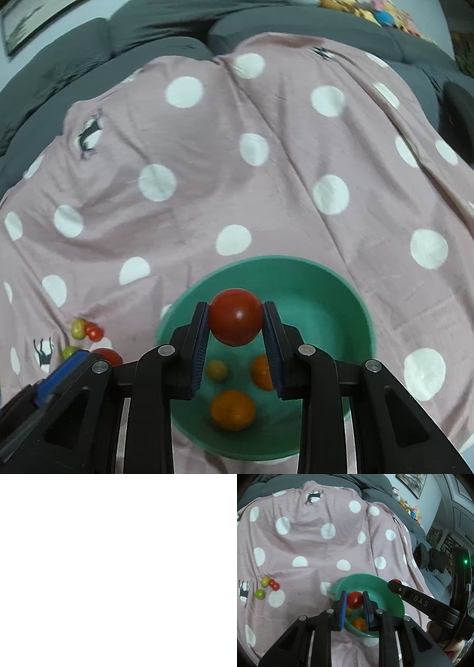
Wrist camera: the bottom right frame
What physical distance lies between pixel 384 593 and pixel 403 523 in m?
0.769

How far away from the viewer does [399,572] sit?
18.52 inches

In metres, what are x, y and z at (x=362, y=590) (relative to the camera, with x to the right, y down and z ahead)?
(0.023, 0.069, 0.326)

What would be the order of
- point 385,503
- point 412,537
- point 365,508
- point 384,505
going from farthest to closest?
point 412,537, point 385,503, point 384,505, point 365,508

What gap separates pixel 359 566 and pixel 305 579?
27.3cm

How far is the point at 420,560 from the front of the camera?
809 mm

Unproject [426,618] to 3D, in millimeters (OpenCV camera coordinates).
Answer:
(367, 243, 319)

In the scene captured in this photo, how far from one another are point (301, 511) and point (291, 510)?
0.042 metres

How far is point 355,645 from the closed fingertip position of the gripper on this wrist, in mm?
133

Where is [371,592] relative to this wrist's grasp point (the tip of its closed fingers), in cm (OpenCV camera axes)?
(5.9, 4.6, 20.2)

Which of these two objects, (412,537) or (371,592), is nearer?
(371,592)

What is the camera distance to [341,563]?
0.434 m

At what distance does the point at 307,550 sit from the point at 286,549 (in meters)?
0.096

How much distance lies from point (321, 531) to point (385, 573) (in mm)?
375

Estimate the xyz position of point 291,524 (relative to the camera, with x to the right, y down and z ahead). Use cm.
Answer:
(-24.4, -17.5, 24.6)

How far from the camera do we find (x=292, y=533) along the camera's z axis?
0.266 m

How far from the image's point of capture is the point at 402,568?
0.478 metres

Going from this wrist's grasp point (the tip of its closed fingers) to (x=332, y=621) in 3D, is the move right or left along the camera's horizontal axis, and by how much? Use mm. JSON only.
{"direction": "left", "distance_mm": 21}

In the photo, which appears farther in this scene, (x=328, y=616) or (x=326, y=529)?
(x=326, y=529)

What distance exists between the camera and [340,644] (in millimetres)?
148

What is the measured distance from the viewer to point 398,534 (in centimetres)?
51.6

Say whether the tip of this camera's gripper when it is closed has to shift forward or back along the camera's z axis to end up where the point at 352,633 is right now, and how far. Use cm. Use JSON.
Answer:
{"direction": "forward", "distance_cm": 4.6}

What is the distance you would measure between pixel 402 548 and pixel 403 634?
0.557 metres

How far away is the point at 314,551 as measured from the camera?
359 mm

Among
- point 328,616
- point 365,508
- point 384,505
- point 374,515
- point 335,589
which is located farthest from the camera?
point 384,505

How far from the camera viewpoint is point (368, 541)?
49.1cm
